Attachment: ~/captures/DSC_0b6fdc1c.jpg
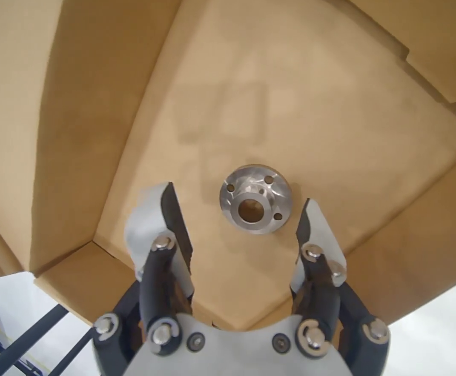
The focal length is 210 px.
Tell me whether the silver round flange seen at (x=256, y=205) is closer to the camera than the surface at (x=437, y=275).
no
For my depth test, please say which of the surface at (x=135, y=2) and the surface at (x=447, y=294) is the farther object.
the surface at (x=447, y=294)
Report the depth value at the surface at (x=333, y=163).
around 0.135 metres
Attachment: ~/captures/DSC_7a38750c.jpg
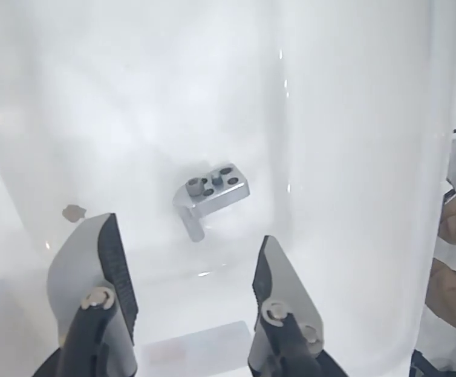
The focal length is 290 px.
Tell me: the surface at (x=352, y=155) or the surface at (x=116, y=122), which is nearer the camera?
the surface at (x=116, y=122)
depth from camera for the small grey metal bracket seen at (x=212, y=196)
around 0.161 metres
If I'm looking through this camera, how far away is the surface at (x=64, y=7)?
around 0.141 metres
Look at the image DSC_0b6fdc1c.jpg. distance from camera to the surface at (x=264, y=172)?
around 0.142 metres
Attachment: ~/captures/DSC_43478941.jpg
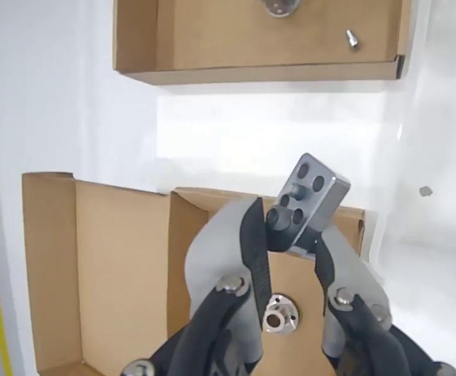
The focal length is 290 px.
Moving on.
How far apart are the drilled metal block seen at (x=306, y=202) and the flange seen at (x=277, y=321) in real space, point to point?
around 0.284 metres
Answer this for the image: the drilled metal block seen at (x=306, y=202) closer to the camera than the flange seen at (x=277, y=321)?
yes
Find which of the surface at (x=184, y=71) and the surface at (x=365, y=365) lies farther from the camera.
the surface at (x=184, y=71)
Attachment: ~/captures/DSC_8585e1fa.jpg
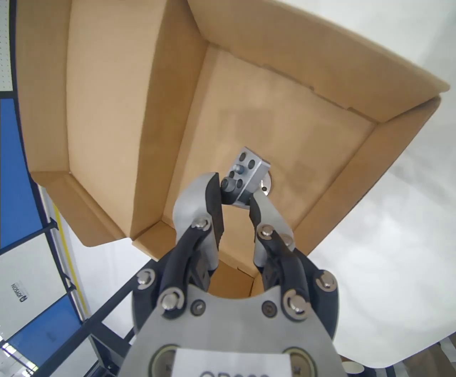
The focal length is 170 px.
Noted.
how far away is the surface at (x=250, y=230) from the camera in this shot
around 0.255 metres
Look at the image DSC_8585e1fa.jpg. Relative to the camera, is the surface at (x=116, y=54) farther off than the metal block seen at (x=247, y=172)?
yes
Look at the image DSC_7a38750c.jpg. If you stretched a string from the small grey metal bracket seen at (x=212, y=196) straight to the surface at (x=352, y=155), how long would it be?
around 0.103 metres
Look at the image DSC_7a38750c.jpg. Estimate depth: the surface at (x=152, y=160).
around 0.171 metres
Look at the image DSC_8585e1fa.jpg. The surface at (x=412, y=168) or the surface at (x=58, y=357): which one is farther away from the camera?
the surface at (x=58, y=357)
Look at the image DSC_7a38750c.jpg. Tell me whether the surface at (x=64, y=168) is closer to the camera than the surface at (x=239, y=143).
yes
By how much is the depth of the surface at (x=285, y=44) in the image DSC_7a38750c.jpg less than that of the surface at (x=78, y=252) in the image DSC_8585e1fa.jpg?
1.529 metres
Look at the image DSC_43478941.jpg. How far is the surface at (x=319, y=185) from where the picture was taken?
around 0.120 metres
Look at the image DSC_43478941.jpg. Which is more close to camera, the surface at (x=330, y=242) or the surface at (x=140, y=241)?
the surface at (x=330, y=242)
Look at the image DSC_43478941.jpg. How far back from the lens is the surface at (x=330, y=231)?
around 0.117 metres
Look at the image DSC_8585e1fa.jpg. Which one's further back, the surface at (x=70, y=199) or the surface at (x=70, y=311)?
the surface at (x=70, y=311)
